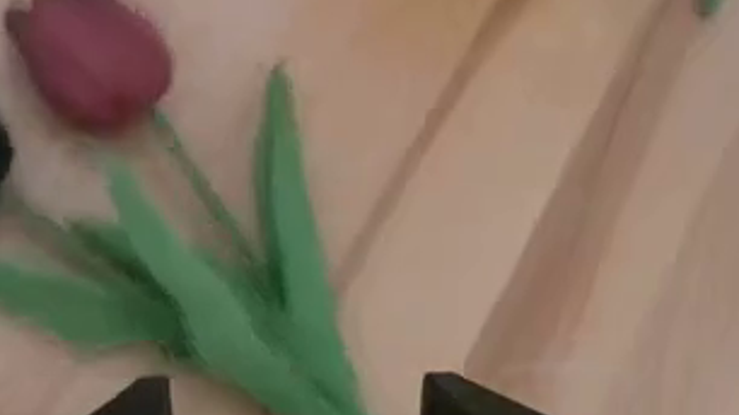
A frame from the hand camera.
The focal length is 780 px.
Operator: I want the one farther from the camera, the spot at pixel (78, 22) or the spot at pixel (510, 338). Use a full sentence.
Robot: Of the two, the spot at pixel (78, 22) and the spot at pixel (510, 338), the farther is the spot at pixel (510, 338).
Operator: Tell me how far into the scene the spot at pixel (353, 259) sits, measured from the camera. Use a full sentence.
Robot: From the lens, the spot at pixel (353, 259) is about 24.4 centimeters away.
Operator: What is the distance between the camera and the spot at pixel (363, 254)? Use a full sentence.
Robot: The camera is separated from the spot at pixel (363, 254) by 24.6 centimeters.
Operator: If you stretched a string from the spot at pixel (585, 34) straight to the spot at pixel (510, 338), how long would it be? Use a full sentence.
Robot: The distance from the spot at pixel (585, 34) to the spot at pixel (510, 338) is 11.2 centimeters.
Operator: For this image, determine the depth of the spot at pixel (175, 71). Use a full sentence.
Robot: The depth of the spot at pixel (175, 71) is 23.8 centimeters.
